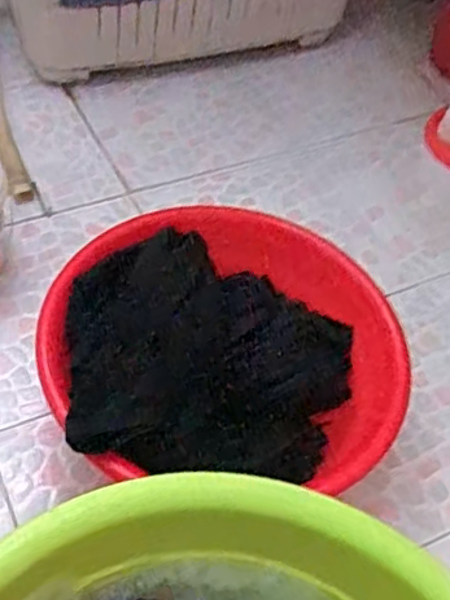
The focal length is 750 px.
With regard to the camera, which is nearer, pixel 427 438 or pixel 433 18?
pixel 427 438

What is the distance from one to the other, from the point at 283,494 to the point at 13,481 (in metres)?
0.319

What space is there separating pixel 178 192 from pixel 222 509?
57.4cm

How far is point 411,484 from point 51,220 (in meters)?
0.563

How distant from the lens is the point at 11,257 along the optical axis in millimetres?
951

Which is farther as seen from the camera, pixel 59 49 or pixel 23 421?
pixel 59 49

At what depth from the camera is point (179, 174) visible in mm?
1099

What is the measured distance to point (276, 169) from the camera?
43.70 inches

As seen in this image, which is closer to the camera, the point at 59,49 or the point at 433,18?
the point at 59,49

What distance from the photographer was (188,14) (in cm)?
113.8

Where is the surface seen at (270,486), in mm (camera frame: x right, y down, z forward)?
(36, 152, 612)

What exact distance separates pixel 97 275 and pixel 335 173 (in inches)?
18.95

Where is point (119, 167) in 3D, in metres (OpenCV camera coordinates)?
(-0.155, -0.194, 1.084)

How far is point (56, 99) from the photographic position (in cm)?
111.9

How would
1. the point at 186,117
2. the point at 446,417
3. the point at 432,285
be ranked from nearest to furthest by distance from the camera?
the point at 446,417 < the point at 432,285 < the point at 186,117

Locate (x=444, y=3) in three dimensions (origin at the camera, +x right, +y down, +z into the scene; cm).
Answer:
(35.3, -48.2, 123.7)

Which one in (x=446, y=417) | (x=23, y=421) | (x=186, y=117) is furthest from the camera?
(x=186, y=117)

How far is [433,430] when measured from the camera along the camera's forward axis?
34.74 inches

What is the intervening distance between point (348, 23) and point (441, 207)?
0.375 meters

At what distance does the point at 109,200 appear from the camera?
1050 mm

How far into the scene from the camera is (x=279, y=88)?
120.5 cm

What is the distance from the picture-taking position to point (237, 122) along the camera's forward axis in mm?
1154

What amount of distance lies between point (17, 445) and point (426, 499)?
449mm
